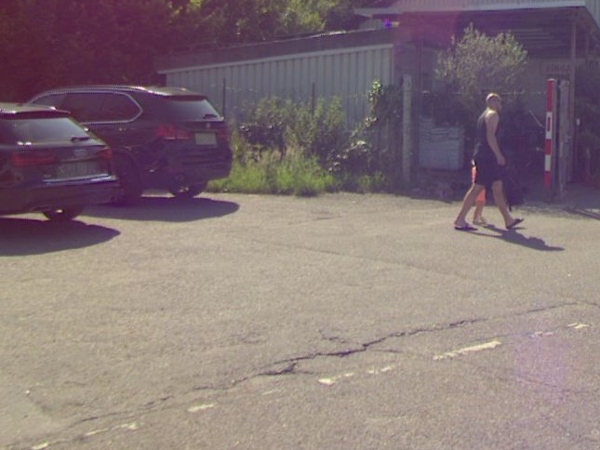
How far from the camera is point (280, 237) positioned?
435 inches

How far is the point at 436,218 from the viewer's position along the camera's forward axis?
41.6ft

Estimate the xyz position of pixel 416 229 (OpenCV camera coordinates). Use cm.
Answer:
(148, 6, 1165)

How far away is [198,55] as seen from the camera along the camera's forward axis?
2050 centimetres

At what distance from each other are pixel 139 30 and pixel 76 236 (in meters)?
10.4

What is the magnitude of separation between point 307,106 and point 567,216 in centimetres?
800

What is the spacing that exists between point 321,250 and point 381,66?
31.4ft

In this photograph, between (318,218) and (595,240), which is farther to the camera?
(318,218)

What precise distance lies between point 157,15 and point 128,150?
7519mm

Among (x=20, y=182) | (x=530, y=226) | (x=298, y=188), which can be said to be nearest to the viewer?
(x=20, y=182)

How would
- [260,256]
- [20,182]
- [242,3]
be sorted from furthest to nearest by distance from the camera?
[242,3] → [20,182] → [260,256]

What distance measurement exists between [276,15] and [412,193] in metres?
10.3

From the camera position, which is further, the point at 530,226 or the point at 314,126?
the point at 314,126

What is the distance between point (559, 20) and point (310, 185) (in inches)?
315

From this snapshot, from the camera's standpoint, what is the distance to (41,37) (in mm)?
19325

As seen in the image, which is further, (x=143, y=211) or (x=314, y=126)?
(x=314, y=126)

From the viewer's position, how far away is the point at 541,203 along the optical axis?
14071 mm

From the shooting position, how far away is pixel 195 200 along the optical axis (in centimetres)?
1466

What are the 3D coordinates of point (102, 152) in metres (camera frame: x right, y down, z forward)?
(-2.33, -0.86, 11.43)

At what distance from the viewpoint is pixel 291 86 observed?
19772 mm

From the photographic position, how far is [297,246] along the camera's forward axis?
1041cm

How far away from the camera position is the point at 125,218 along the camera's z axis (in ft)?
40.8

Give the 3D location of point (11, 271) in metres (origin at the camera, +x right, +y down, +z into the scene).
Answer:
(-2.60, 0.39, 8.94)
